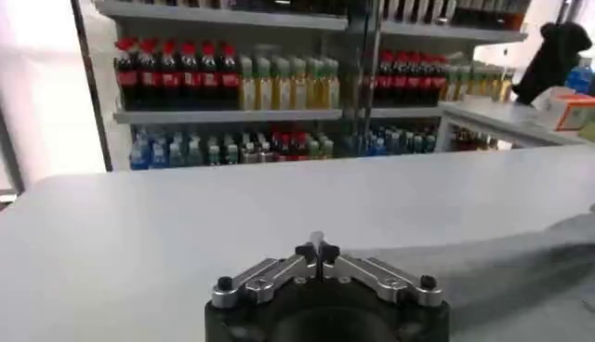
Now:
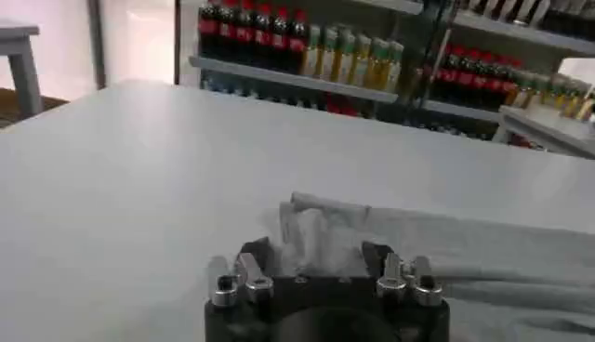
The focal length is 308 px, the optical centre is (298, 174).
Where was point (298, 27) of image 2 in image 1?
[228, 62]
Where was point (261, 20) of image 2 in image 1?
[187, 61]
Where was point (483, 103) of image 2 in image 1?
[421, 101]
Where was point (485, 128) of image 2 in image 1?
[428, 122]
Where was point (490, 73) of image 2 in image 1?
[421, 73]
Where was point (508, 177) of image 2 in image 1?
[494, 197]
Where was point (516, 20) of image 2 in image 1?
[432, 21]
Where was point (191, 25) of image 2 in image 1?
[108, 81]
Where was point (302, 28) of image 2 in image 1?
[233, 62]
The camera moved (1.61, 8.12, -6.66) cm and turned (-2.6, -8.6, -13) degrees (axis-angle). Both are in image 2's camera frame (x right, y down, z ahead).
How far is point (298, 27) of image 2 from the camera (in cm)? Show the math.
In image 1: (228, 62)
Lens distortion: small
With the camera's turn undone = (228, 62) rotated by (2.6, 8.6, 13) degrees = (303, 40)
Shift in y = 40 - 27 = 13 px
Pixels from centre = 40 - 174 = -134 px
Depth = (focal length * move down - pixels from centre * move ahead) / shift = (308 * 8.12 - (-134) * (-6.66)) / 13 = (2500.96 - 892.44) / 13 = 1608.52 / 13 = 123.7 cm
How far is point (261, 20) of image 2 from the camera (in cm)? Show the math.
In image 1: (187, 61)
Lens distortion: small
With the camera's turn undone = (187, 61) rotated by (2.6, 8.6, 13) degrees = (264, 33)
Shift in y = 33 - 20 = 13 px
Pixels from centre = 33 - 174 = -141 px
Depth = (focal length * move down - pixels from centre * move ahead) / shift = (308 * 8.12 - (-141) * (-6.66)) / 13 = (2500.96 - 939.06) / 13 = 1561.9 / 13 = 120.1 cm
